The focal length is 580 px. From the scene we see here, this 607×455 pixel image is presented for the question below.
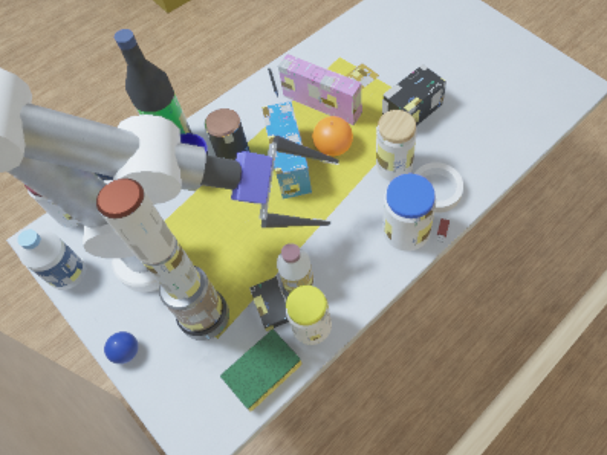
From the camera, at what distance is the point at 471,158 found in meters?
1.150

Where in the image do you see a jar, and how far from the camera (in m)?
[309, 315], 0.917 m

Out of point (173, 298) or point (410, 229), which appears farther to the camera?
point (410, 229)

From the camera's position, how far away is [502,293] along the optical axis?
1966mm

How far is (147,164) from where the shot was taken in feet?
2.602

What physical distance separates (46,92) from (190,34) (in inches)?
25.43

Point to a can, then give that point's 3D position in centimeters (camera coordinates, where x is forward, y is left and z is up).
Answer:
(136, 220), at (69.8, 18.8, 0.9)

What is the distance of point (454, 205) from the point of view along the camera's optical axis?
1096 millimetres

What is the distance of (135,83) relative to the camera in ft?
3.394

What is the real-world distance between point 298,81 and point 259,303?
460 mm

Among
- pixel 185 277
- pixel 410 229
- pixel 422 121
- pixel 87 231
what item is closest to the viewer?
pixel 185 277

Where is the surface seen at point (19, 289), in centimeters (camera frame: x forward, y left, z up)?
(216.3, 96.4, -20.7)

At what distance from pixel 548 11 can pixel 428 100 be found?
5.981ft

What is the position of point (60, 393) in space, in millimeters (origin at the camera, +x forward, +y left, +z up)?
(1400, 531, -364)

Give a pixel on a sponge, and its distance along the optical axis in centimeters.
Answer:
[260,370], 97.0 centimeters

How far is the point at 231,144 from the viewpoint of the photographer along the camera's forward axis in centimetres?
111.2

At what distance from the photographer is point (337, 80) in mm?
1150

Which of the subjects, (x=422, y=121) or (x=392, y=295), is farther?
(x=422, y=121)

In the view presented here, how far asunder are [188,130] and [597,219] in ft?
5.189

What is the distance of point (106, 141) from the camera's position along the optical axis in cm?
77.9
